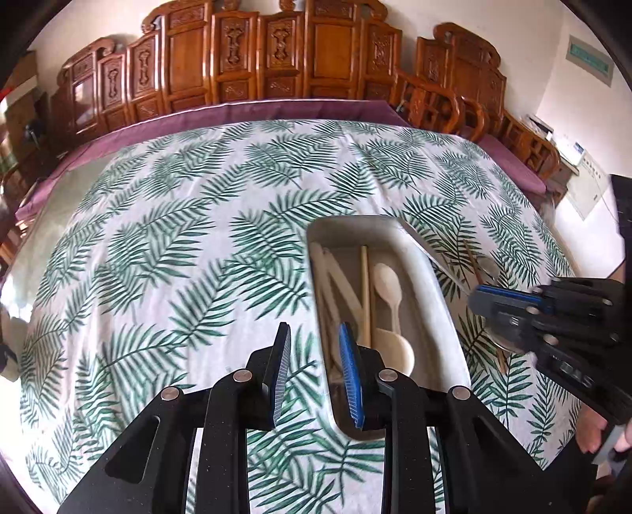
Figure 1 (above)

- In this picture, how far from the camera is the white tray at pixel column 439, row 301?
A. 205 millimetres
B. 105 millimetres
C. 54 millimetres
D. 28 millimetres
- A
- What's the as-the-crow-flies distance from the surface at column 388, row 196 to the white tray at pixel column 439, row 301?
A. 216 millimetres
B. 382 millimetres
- A
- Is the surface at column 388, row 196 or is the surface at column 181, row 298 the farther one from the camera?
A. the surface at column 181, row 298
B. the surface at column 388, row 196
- B
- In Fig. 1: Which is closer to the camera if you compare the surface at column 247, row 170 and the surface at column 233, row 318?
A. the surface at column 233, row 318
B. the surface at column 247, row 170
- A
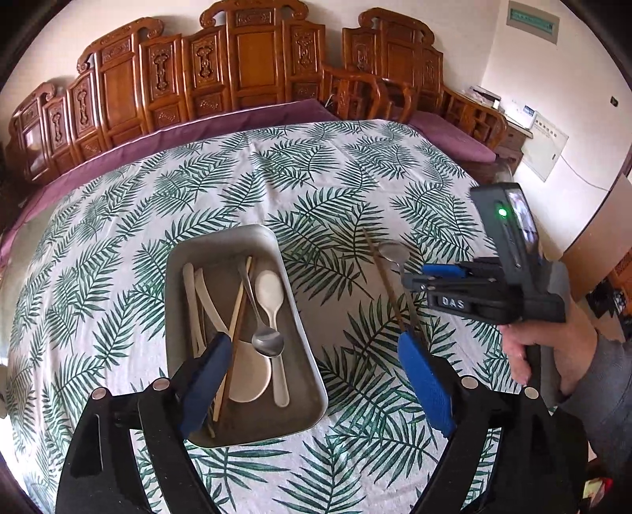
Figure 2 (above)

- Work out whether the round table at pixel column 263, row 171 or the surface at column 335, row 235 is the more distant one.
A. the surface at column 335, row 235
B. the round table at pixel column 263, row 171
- B
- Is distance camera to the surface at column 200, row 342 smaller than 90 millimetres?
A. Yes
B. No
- B
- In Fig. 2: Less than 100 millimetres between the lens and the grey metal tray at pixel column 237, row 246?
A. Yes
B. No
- B
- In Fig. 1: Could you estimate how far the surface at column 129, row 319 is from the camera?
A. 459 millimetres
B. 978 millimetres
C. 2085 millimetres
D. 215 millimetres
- D
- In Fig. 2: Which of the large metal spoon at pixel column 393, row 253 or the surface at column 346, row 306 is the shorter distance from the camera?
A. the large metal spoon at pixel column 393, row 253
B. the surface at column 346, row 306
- B
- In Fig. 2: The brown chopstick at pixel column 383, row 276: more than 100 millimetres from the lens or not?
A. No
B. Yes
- B
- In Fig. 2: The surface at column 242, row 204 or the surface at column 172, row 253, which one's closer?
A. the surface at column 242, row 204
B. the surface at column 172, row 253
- B
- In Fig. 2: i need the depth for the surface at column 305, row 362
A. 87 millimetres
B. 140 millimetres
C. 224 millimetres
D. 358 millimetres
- C
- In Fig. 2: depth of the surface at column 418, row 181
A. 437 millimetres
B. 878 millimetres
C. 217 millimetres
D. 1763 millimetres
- A
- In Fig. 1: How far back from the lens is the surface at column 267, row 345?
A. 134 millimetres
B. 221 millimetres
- B
